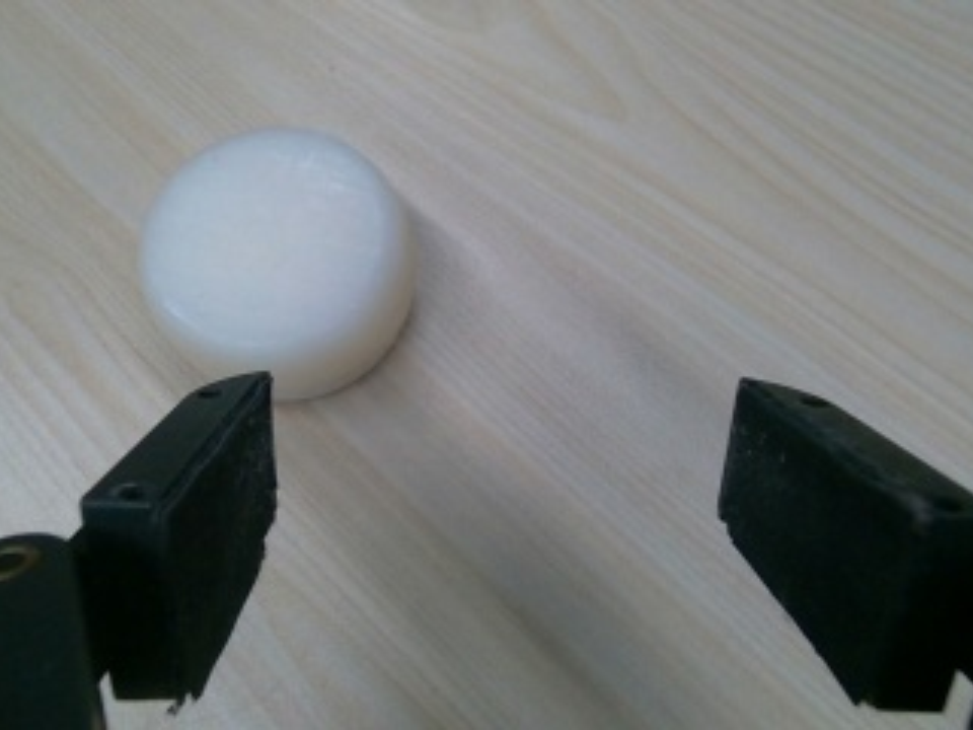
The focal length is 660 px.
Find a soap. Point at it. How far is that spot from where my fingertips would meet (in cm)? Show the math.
Where the fingertips would meet: at (485, 415), depth ≈ 11.2 cm
Soap: at (281, 257), depth ≈ 15.2 cm
Ahead = object depth - fingertip depth = 15.2 - 11.2 = 4.0 cm
Right of the fingertips ≈ -4.4 cm
Down from the fingertips ≈ -3.4 cm
Total distance = √(ahead² + right² + down²) = √(4.0² + (-4.4)² + (-3.4)²) = 6.8 cm
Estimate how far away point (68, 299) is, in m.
0.187
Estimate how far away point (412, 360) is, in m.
0.179
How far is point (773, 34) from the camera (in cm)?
21.2
